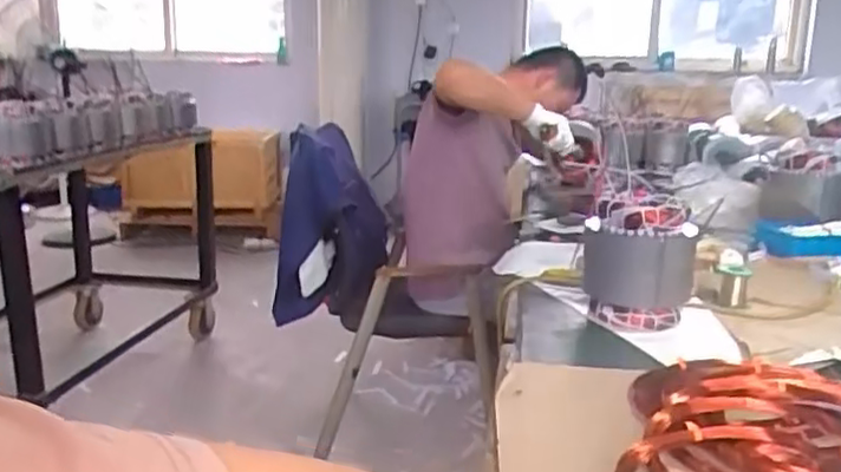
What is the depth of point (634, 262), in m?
1.072
